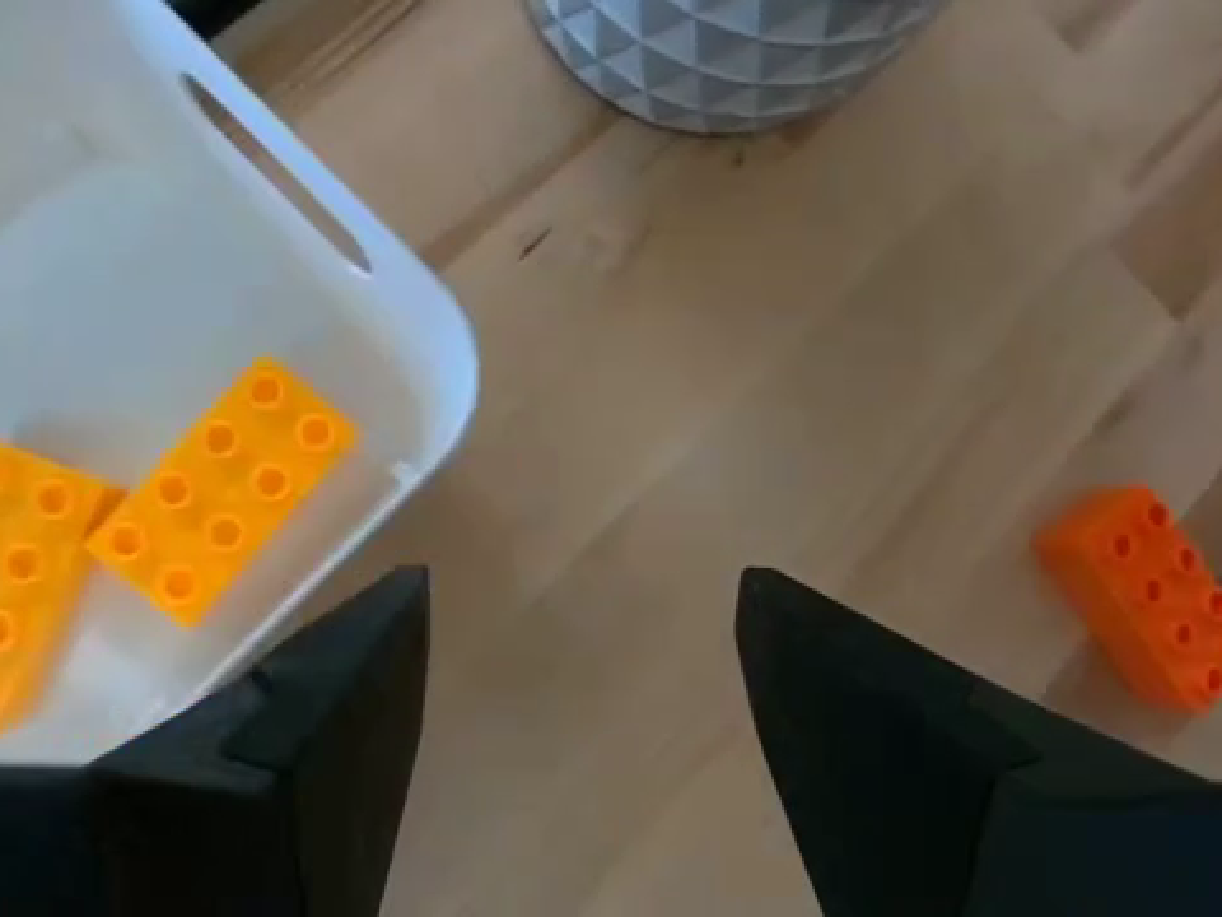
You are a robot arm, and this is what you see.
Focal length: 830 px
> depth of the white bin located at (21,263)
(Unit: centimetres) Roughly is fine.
Roughly 22 centimetres
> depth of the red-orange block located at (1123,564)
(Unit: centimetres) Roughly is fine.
Roughly 24 centimetres
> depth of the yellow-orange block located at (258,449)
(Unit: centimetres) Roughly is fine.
Roughly 20 centimetres
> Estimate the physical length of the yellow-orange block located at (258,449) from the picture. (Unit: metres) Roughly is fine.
Roughly 0.06 metres
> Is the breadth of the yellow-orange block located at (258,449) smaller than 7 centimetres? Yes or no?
Yes
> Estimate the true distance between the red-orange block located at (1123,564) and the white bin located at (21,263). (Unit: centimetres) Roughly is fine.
Roughly 33 centimetres
